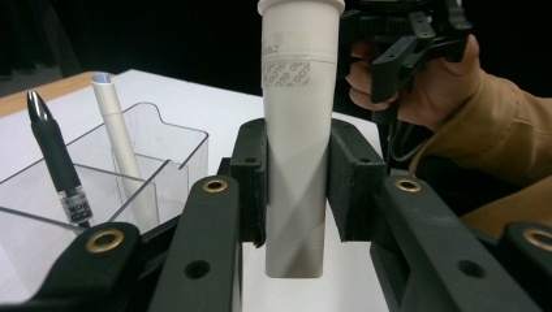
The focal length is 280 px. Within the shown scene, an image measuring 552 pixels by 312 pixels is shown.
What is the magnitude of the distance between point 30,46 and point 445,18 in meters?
2.793

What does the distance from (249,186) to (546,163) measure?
1.147ft

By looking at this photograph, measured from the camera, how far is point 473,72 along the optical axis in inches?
8.72

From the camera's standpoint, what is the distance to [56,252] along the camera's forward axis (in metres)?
0.130

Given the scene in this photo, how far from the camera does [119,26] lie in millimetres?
1058

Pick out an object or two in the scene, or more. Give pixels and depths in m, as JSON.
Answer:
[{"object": "fat white marker", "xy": [298, 130], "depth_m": 0.085}]

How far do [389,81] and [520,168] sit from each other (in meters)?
0.256

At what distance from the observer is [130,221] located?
13.8 centimetres

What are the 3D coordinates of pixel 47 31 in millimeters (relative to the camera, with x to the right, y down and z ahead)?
(-1018, -556, 1251)

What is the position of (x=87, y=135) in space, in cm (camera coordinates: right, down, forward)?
(-11.9, -1.3, 17.8)

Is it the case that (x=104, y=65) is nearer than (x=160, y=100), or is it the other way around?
(x=160, y=100)

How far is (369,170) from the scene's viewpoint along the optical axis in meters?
0.070

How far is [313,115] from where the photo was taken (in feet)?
0.276

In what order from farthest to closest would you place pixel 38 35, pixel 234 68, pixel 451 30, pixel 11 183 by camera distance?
pixel 38 35, pixel 234 68, pixel 451 30, pixel 11 183

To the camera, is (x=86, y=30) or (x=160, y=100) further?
(x=86, y=30)

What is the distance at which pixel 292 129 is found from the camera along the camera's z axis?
0.085 metres

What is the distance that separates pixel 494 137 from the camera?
0.912 ft

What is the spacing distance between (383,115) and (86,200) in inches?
9.45
